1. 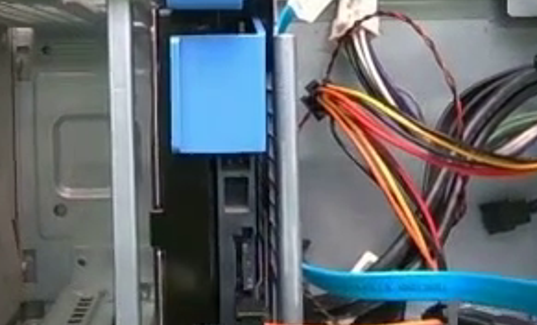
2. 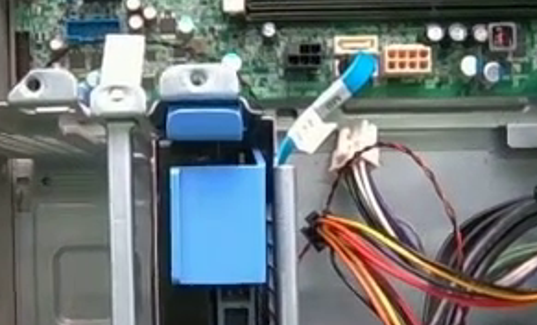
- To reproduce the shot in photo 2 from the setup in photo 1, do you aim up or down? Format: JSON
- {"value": "up"}
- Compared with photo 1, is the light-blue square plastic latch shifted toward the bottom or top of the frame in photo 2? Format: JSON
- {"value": "bottom"}
